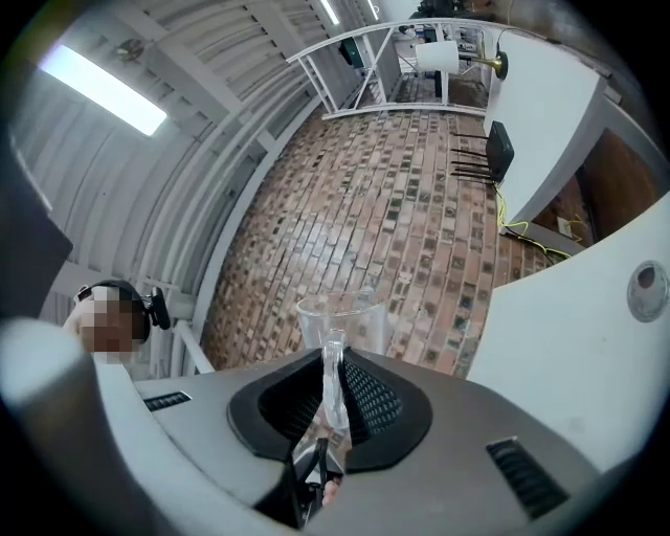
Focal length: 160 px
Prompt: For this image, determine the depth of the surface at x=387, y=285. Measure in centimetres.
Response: 70.8 cm

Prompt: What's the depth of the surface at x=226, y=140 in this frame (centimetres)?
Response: 143.7 cm

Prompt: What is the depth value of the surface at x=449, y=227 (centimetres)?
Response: 64.8 cm

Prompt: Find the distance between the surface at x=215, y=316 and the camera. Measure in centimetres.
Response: 121.8 cm

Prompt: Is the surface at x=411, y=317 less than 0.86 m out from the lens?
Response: yes

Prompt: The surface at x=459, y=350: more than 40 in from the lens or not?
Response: no

